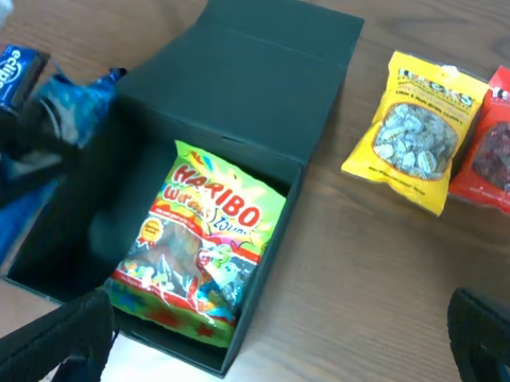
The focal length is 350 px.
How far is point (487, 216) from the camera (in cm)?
36.5
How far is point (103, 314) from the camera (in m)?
0.092
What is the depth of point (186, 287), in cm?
31.5
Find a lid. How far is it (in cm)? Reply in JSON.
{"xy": [243, 79], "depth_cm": 37.0}
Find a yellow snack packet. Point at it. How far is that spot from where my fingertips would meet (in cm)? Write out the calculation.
Where the fingertips would meet: pixel (274, 315), depth ≈ 9.5 cm
Yellow snack packet: pixel (402, 154), depth ≈ 35.7 cm
Forward = object depth - fingertip depth = 35.7 - 9.5 = 26.2 cm
Right of the fingertips ≈ 13.2 cm
Down from the fingertips ≈ -7.1 cm
Total distance = √(forward² + right² + down²) = √(26.2² + 13.2² + (-7.1)²) = 30.2 cm
